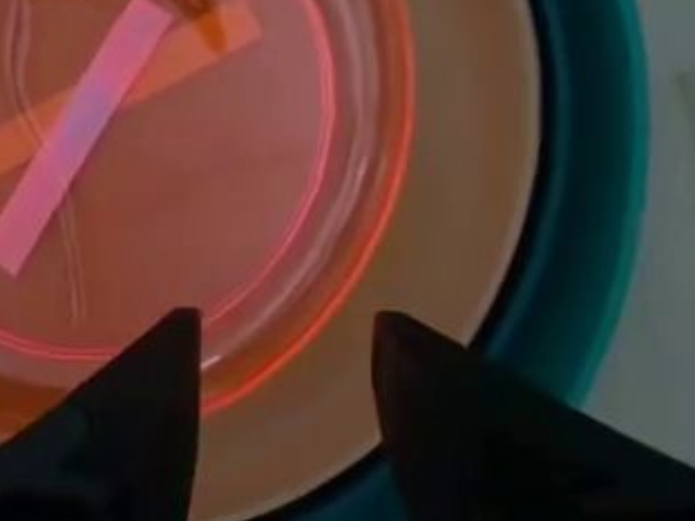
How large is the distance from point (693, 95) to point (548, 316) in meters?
0.08

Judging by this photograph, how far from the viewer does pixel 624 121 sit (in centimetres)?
15.0

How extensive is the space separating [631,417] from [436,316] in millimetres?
66

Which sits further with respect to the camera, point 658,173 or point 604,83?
point 658,173

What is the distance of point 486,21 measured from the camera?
0.15m

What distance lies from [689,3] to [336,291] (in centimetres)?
12.0

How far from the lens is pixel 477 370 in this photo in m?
0.09

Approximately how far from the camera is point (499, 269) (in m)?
0.15

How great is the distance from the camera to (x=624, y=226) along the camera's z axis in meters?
0.15

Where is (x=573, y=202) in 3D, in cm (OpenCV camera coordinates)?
(4.4, -1.2, 15.1)

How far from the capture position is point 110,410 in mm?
70

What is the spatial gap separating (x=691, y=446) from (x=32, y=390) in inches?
6.14

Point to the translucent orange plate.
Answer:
(108, 130)

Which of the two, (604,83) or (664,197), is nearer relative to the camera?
(604,83)

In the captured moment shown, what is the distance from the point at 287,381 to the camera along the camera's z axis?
0.503 ft

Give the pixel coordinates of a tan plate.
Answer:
(452, 108)

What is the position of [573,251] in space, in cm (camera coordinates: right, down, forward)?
(4.3, -0.2, 15.1)

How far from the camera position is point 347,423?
0.497 ft

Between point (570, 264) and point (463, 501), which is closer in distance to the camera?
point (463, 501)
